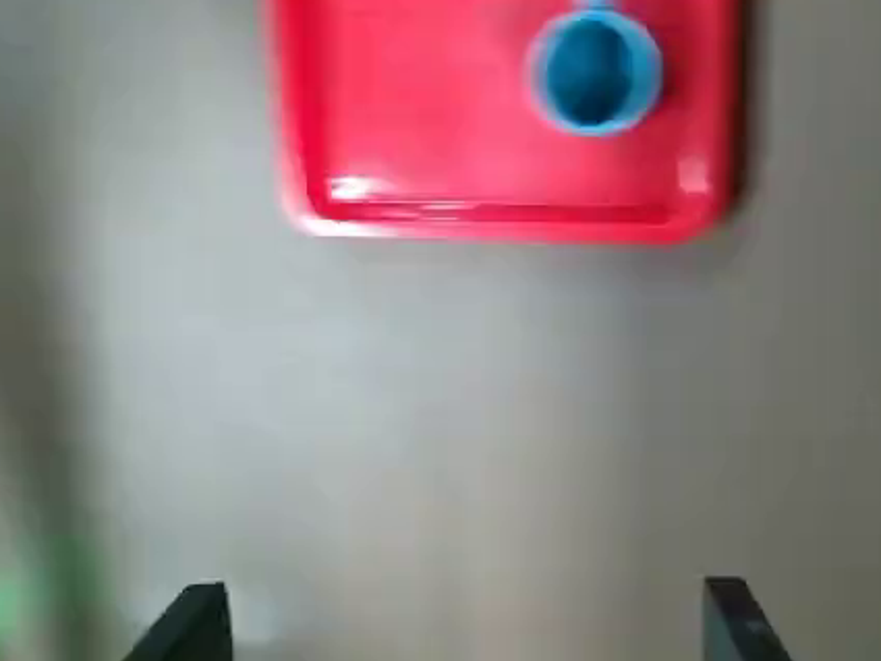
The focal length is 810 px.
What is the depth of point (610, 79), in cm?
56.0
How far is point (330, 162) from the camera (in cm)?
64.3
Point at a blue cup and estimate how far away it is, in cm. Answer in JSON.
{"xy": [593, 54], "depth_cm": 54.9}
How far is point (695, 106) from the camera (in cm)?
55.1
